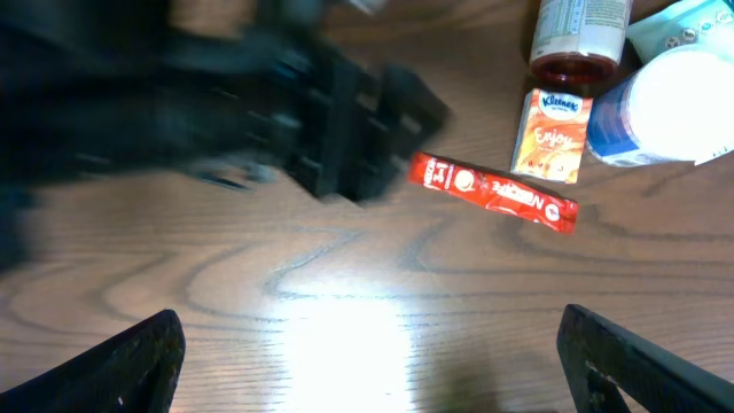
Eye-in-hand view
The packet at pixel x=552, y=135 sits 0.28 m from the gripper's fingertips.
